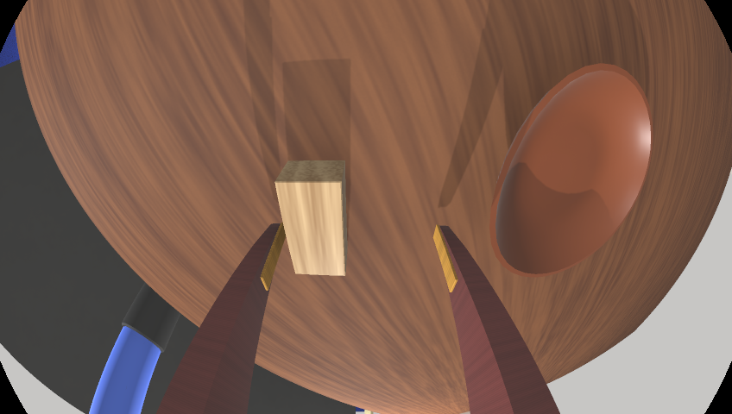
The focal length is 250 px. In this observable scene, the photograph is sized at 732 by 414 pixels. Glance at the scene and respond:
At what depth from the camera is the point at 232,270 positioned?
6.01 inches

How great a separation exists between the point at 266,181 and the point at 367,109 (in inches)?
2.33

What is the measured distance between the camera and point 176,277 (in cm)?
16.3

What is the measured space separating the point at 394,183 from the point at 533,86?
3.26 inches

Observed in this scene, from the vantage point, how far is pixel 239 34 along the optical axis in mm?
74

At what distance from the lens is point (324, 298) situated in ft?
0.551

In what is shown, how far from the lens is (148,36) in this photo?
65 millimetres

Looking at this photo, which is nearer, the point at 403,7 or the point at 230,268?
the point at 403,7

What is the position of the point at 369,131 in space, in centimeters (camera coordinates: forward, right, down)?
(10.1, 0.2, -3.2)

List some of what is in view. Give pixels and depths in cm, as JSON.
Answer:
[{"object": "bowl", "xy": [571, 172], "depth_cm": 10.5}, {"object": "block", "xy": [314, 215], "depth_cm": 10.0}]

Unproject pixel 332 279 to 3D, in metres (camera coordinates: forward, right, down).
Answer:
(0.155, -0.022, 0.047)

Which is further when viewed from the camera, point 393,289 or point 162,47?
point 393,289

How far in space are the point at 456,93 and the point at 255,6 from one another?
90mm

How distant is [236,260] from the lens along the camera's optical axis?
14.6cm

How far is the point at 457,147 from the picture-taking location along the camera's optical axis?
0.105m

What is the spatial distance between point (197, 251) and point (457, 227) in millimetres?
171

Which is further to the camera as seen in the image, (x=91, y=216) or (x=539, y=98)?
(x=91, y=216)

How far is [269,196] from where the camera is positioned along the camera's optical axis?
11.9cm
